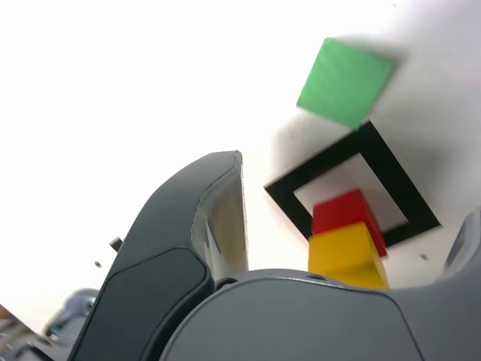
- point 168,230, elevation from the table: 16.0 centimetres
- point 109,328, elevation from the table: 18.6 centimetres
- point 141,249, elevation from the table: 16.6 centimetres
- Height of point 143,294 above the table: 17.8 centimetres
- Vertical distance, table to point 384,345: 18.3 centimetres
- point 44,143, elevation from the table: 0.0 centimetres
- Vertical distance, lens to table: 21.8 centimetres
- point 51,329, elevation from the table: 3.7 centimetres
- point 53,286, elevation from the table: 0.0 centimetres
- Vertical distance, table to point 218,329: 18.5 centimetres
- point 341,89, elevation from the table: 3.1 centimetres
